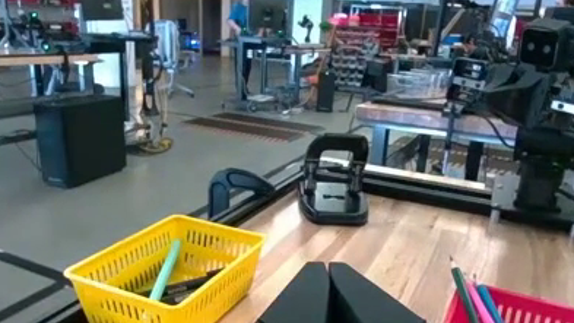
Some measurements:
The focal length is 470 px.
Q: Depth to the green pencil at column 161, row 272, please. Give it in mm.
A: 427
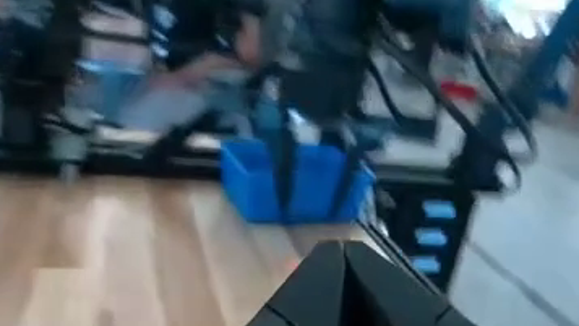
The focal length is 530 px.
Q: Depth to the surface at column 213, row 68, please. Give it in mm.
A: 587
